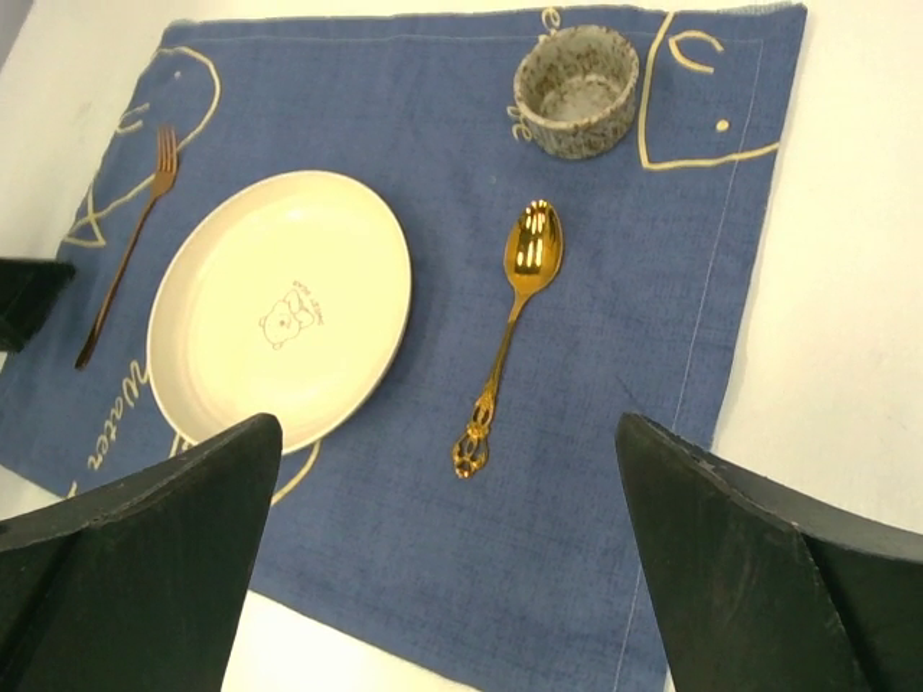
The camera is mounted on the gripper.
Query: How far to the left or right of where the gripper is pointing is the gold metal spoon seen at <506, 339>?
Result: right 3.1 cm
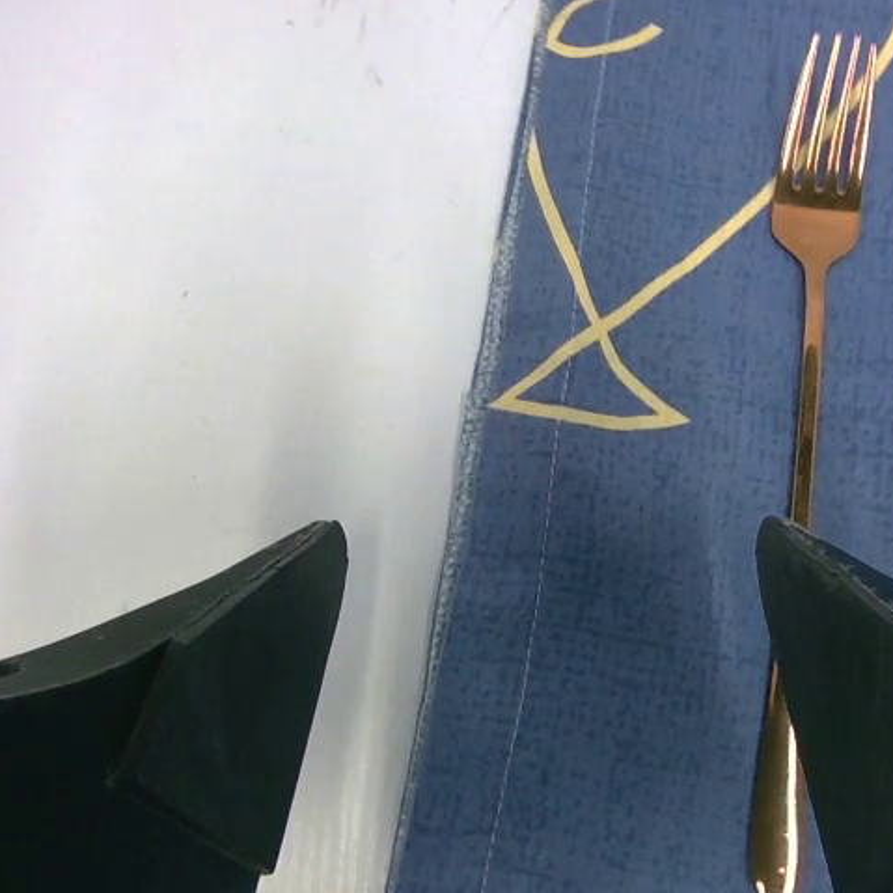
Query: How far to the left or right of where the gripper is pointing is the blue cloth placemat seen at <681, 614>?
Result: right 3.2 cm
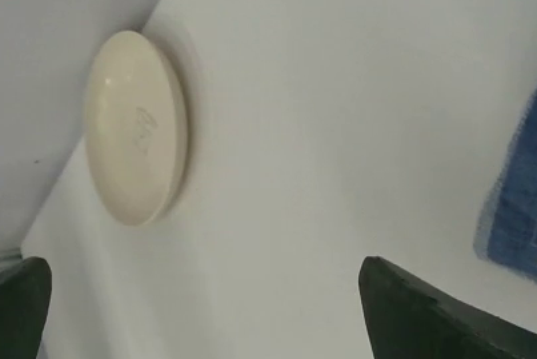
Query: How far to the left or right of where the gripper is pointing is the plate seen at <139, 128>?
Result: left 7.9 cm
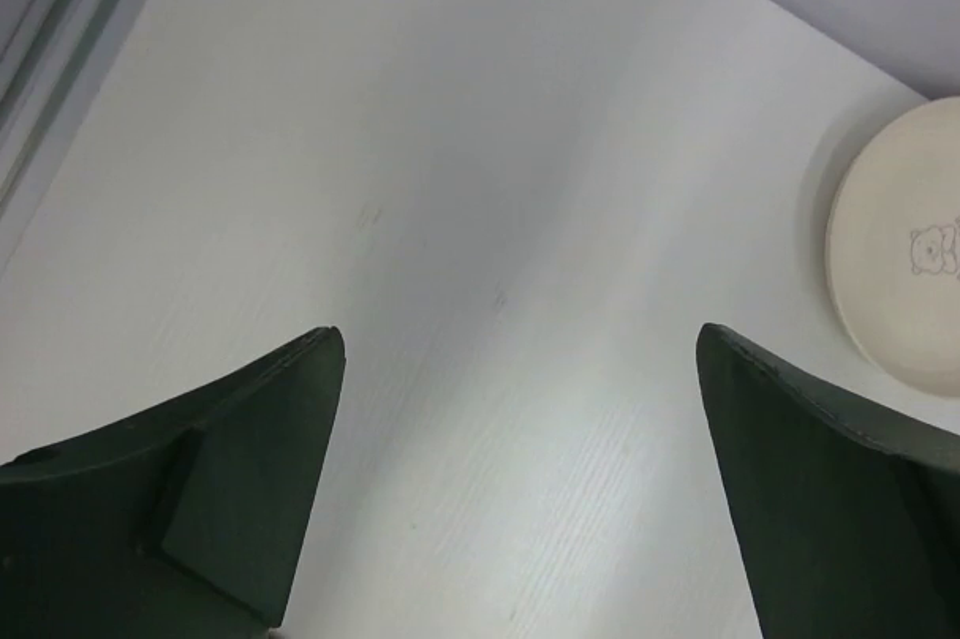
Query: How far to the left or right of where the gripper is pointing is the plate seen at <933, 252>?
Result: right 28.2 cm
